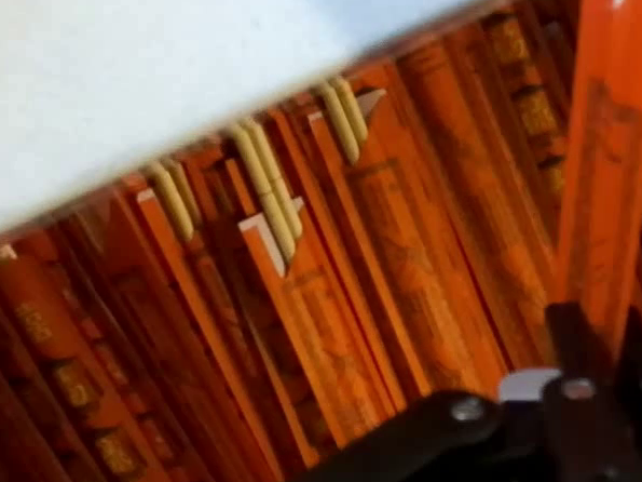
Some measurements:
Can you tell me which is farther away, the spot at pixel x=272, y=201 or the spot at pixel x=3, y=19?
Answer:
The spot at pixel x=272, y=201 sits farther back.
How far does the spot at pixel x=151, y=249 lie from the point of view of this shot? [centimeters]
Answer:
Roughly 26.6 cm.
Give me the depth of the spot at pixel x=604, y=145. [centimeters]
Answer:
About 13.1 cm.
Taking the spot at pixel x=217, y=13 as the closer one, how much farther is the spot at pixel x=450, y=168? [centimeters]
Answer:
My estimate is 15.6 cm.
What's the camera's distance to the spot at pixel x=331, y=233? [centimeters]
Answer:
The spot at pixel x=331, y=233 sits about 27.9 cm away.
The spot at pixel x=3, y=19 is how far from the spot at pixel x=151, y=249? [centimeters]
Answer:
I'd say 14.2 cm.
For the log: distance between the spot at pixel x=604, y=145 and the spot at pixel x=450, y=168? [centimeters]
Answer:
Approximately 15.7 cm.
